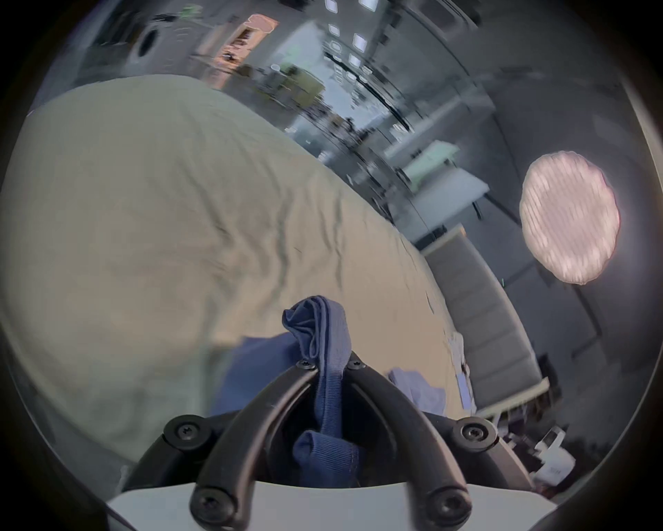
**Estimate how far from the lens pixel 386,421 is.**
54 millimetres

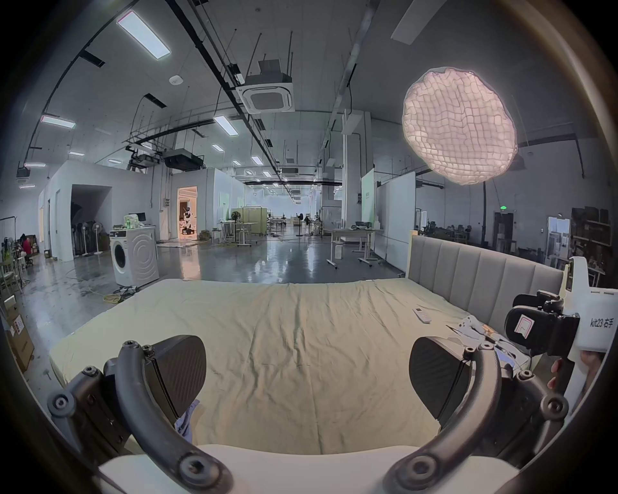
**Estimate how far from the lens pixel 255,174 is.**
7467 millimetres

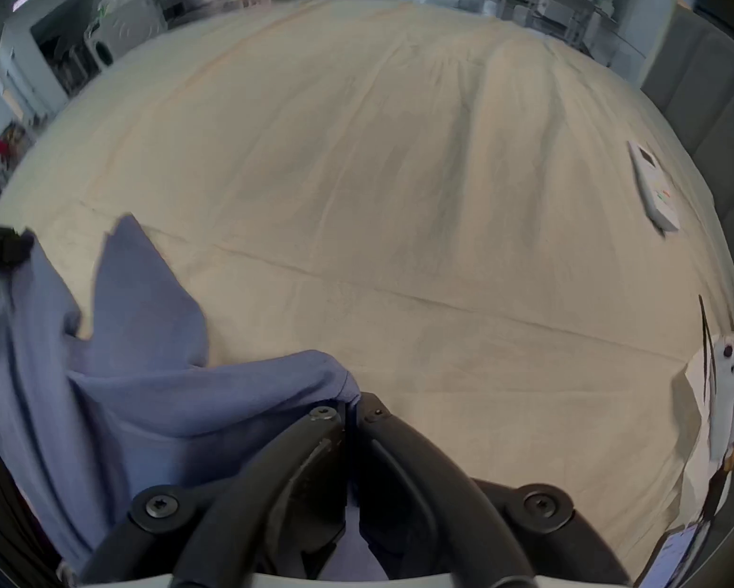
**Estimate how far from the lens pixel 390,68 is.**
210 millimetres

